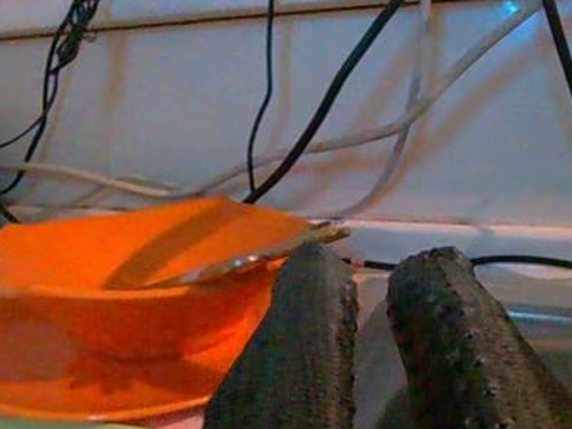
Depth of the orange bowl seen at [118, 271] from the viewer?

Close to 0.386 meters.

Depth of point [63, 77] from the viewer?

Close to 0.536 meters.

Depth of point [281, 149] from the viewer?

Close to 0.446 meters.

